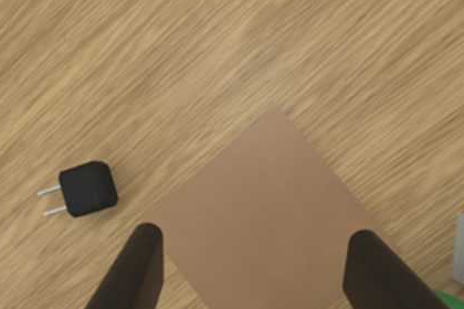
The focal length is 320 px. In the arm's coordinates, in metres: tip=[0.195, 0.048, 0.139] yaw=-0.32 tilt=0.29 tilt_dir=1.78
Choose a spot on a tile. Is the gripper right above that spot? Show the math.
Tile: at (263, 233)
Where the gripper would land: (262, 216)
Gap right in the picture: about 0.001 m
Gap up in the picture: about -0.009 m
Picture right, in the arm's axes = (cos(yaw), sin(yaw)) = (cos(-0.32), sin(-0.32)) = (0.949, -0.315)
Picture up, in the arm's axes = (-sin(yaw), cos(yaw)) = (0.315, 0.949)
Move = gap right * picture right + gap up * picture up = 0.001 * (0.949, -0.315) + (-0.009) * (0.315, 0.949) = (-0.002, -0.009) m
Goal = tip + move = (0.195, 0.048) + (-0.002, -0.009) = (0.193, 0.039) m
Length of the move = sqrt((-0.002)^2 + (-0.009)^2) = 0.009 m
Lined up (within 0.02 m)? 0.009 < 0.02, so yes
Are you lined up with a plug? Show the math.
Plug: at (85, 189)
Where the gripper would land: (262, 216)
Gap right in the picture: about -0.098 m
Gap up in the picture: about 0.013 m
Picture right, in the arm's axes = (cos(yaw), sin(yaw)) = (cos(-0.32), sin(-0.32)) = (0.949, -0.315)
Picture up, in the arm's axes = (-sin(yaw), cos(yaw)) = (0.315, 0.949)
Move = gap right * picture right + gap up * picture up = -0.098 * (0.949, -0.315) + 0.013 * (0.315, 0.949) = (-0.089, 0.043) m
Goal = tip + move = (0.195, 0.048) + (-0.089, 0.043) = (0.106, 0.091) m
Length of the move = sqrt((-0.089)^2 + 0.043^2) = 0.099 m
Lined up (within 0.02 m)? 0.099 >= 0.02, so no
